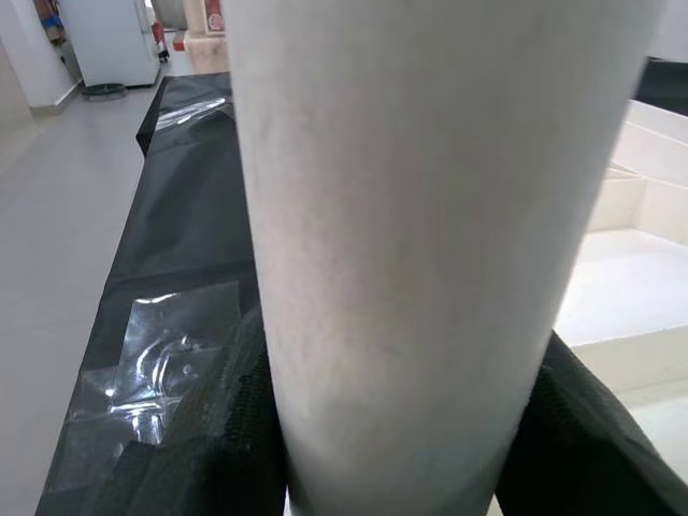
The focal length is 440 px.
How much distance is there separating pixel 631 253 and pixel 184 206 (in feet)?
1.11

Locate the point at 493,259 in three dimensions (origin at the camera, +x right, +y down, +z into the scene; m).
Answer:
(0.019, 0.000, 0.057)

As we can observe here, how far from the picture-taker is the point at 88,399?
8.08 inches

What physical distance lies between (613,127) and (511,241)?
20mm

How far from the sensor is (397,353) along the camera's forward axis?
0.05m

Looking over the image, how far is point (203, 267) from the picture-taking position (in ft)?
0.94

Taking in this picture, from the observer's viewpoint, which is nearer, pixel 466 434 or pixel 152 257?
pixel 466 434

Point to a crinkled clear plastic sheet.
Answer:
(151, 366)

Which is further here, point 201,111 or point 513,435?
point 201,111

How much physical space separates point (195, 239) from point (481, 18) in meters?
0.29

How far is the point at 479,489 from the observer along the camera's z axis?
0.06m

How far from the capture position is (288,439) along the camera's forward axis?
0.06 m

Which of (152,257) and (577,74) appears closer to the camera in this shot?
(577,74)

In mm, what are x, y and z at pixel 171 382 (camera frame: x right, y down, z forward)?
(-87, 62, 213)

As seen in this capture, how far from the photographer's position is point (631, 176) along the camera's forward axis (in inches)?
12.82

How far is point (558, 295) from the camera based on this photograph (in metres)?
0.06

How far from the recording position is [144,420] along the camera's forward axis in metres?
0.20

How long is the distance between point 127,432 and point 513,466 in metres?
0.18
